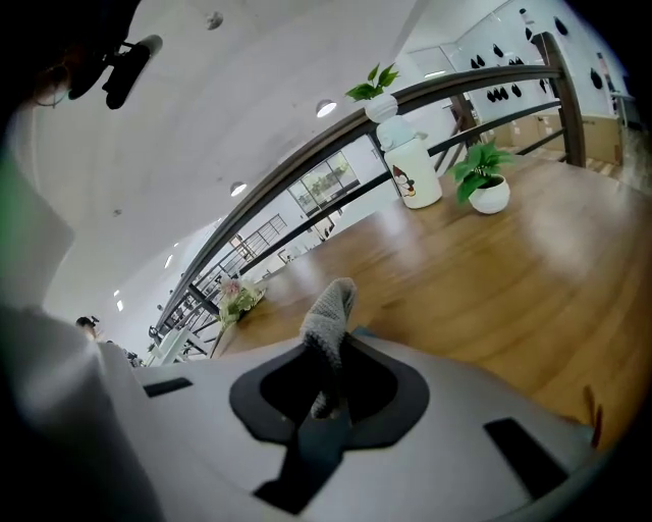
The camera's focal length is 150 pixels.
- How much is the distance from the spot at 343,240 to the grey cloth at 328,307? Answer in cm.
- 29.3 cm
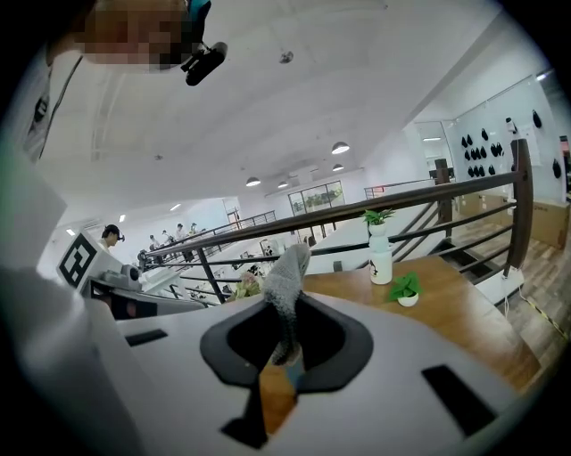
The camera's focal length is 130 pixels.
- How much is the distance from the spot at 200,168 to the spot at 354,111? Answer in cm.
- 458.5 cm
